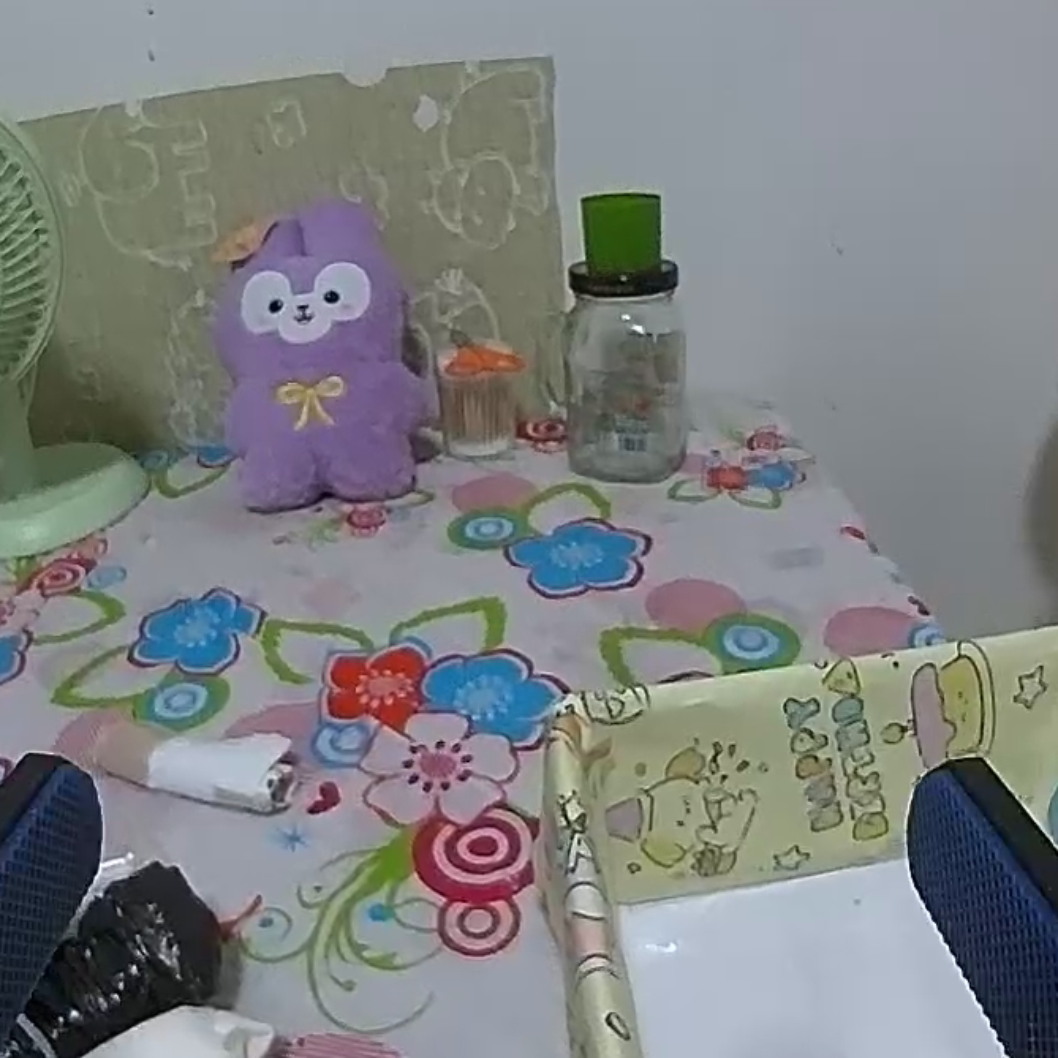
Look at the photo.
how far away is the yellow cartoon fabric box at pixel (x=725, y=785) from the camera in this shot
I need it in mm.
290 mm
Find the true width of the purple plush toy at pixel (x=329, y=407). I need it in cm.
12.7 cm
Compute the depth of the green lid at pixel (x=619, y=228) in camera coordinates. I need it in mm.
601 mm
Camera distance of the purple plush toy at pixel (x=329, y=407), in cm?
63.8 cm
